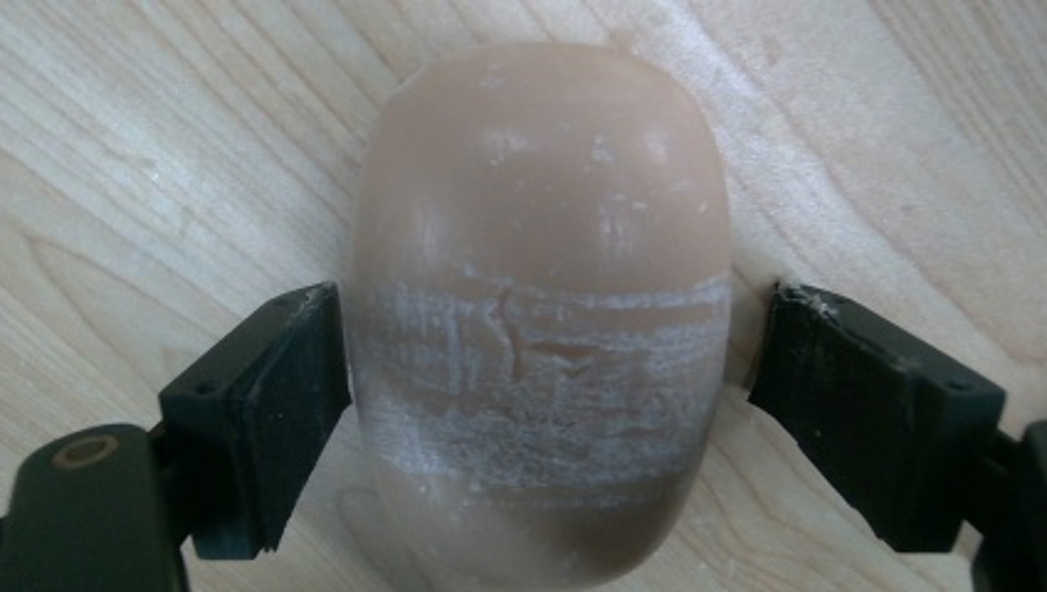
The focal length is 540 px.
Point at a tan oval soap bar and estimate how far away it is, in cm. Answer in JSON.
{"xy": [539, 307], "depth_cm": 6.4}
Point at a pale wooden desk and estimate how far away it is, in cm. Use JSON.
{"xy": [149, 149], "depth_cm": 9.3}
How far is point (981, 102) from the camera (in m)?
0.09
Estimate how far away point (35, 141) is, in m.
0.09
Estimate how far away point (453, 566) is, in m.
0.08
